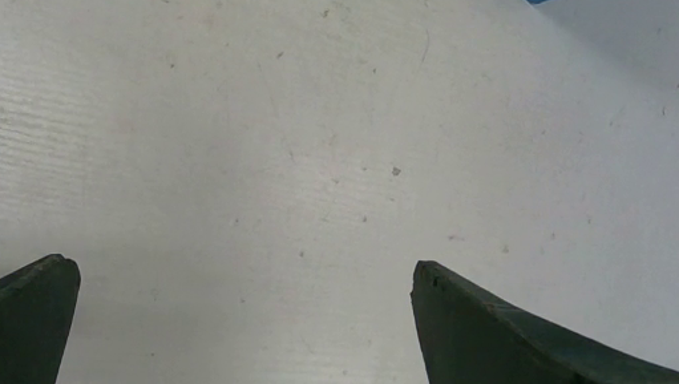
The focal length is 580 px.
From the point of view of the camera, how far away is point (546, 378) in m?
0.08

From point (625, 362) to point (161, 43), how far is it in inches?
7.94

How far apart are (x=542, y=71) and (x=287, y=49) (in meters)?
0.18

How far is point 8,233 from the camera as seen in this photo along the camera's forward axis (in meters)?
0.20

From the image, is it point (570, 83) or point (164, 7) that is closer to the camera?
point (164, 7)

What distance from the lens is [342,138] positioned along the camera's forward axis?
0.28 m

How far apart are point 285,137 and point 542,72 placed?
0.19 m

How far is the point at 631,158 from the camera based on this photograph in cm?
42.5

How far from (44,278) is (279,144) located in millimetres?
154

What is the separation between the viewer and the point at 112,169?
0.22m

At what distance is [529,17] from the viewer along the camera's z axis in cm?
36.5

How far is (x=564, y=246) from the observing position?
0.38 m

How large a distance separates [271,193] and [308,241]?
1.18 inches

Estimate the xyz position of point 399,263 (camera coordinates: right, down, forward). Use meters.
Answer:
(0.030, 0.037, 0.303)

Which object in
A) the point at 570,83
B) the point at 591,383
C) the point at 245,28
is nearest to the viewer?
the point at 591,383

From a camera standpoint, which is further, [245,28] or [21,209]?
[245,28]

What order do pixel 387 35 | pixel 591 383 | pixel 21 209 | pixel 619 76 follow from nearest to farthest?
pixel 591 383, pixel 21 209, pixel 387 35, pixel 619 76

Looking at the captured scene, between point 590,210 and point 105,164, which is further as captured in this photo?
point 590,210

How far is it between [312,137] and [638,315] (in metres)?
0.29

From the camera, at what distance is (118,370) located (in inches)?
8.58

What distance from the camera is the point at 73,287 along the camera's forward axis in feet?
0.47

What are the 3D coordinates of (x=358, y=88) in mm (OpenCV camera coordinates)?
(8, -51, 289)

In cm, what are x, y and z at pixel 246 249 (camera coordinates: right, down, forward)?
(-4.2, 2.5, 25.2)
